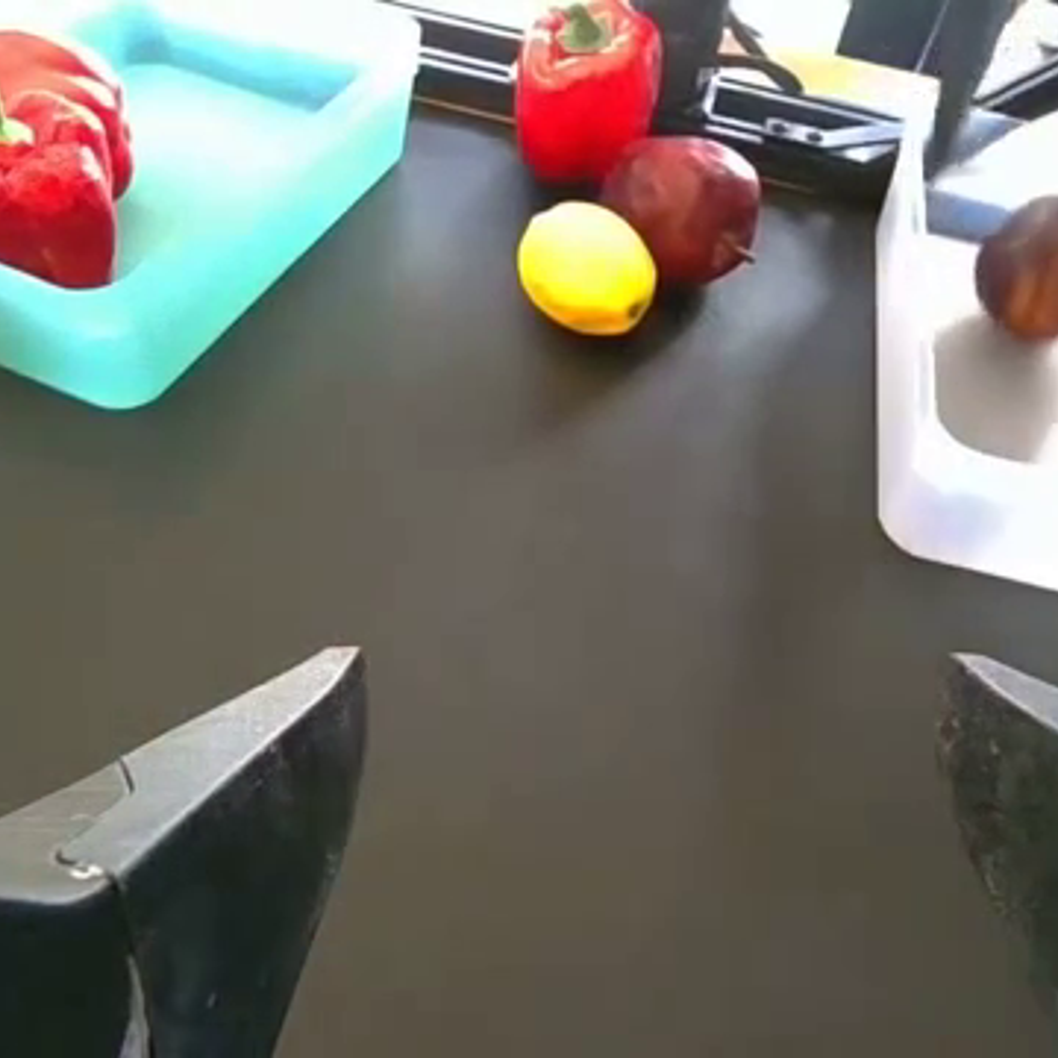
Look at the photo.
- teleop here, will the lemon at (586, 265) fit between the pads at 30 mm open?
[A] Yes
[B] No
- B
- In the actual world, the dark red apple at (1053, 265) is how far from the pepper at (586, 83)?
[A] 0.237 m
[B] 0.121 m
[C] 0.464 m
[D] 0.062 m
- A
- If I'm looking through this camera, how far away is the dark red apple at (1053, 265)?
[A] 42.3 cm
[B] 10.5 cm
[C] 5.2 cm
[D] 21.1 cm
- A
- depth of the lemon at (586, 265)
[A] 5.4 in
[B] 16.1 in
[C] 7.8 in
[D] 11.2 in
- B
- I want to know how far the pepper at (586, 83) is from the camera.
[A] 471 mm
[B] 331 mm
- A
